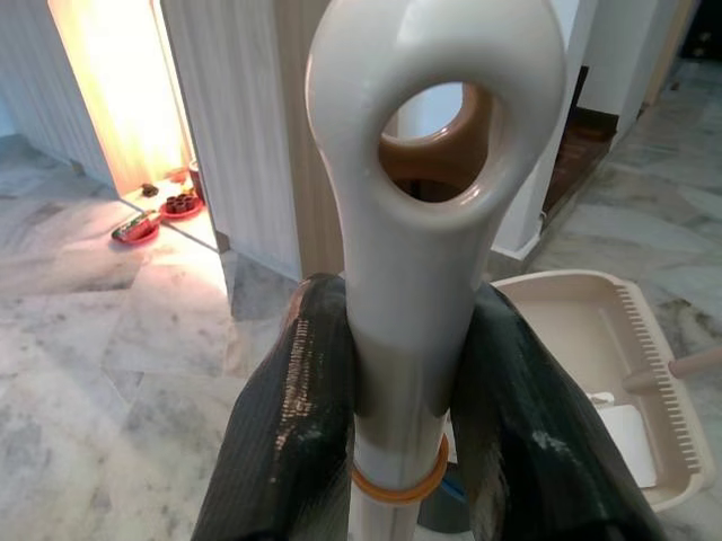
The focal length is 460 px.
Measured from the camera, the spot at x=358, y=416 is 8.9 cm away.
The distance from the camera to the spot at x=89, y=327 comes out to 120.9 cm.
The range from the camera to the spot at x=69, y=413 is 99.5 cm.
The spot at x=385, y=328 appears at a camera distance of 7.0 cm.
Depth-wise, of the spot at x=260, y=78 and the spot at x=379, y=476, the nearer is the spot at x=379, y=476.
